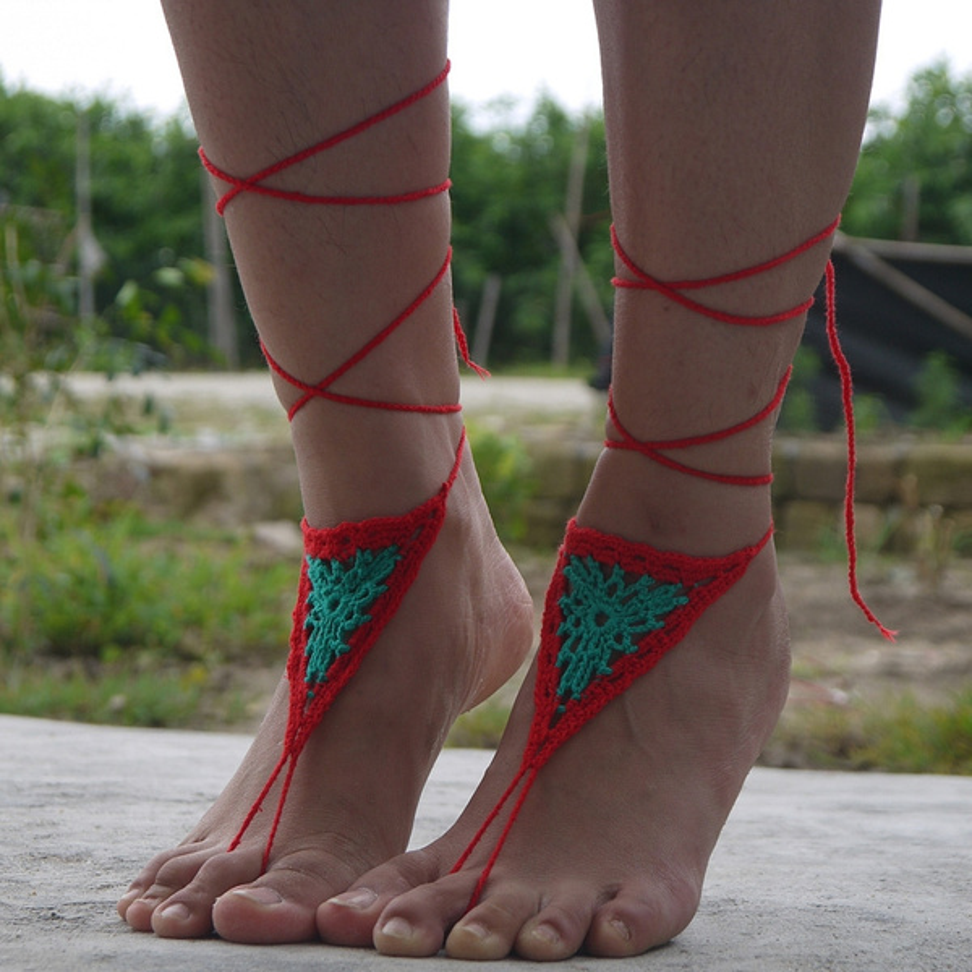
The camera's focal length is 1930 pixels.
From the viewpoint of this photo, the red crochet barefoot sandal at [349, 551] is 0.81 m away.
